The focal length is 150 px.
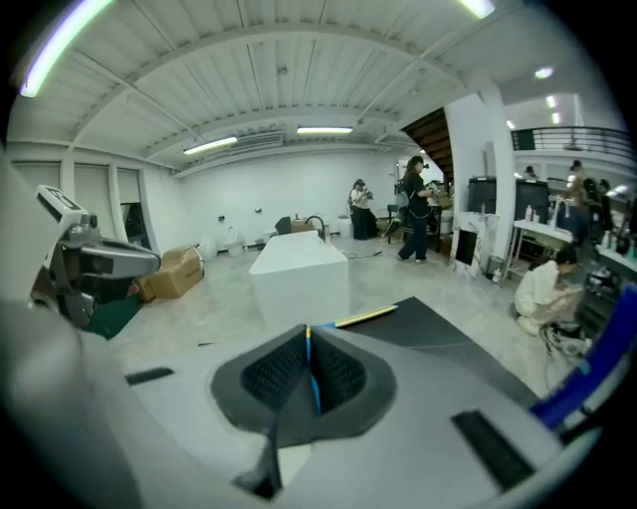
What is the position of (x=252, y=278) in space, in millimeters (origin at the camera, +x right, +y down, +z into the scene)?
(-423, 178, 1029)

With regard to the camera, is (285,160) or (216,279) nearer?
(216,279)

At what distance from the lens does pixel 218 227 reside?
3.891 meters

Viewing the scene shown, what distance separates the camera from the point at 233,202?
147.96 inches

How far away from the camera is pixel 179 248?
2.197m

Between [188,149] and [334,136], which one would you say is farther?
[334,136]

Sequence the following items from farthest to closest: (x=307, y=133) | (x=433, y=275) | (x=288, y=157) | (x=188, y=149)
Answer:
(x=288, y=157), (x=307, y=133), (x=188, y=149), (x=433, y=275)

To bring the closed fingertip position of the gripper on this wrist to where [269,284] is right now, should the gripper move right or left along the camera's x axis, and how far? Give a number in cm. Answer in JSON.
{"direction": "left", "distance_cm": 29.5}

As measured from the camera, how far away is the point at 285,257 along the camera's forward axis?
1.289 m

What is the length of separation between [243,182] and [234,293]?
10.279 feet

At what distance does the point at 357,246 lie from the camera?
10.352ft

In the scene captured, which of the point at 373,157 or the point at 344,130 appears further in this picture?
the point at 373,157

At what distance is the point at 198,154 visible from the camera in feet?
9.445

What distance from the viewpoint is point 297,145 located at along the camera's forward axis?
10.744 feet

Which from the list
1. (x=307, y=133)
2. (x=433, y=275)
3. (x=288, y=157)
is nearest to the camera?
(x=433, y=275)

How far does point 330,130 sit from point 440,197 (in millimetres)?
2472

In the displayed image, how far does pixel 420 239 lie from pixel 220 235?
4.733m

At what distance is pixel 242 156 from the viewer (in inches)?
122.12

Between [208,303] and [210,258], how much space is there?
2472 millimetres

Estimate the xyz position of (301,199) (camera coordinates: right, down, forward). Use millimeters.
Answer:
(-285, -1522, 4015)

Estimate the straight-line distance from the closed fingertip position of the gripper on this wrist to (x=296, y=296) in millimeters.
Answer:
1037

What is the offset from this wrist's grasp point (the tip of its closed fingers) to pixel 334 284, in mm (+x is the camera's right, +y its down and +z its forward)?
(185, 181, 1011)

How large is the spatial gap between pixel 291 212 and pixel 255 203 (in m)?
1.021

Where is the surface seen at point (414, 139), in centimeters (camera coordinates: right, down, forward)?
(253.1, -281.3, 271.8)

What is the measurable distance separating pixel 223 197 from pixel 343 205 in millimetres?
3432

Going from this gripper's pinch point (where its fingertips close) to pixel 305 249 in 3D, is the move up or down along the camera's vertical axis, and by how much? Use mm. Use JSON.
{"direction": "up", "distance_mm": 103}

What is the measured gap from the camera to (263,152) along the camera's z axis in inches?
124.02
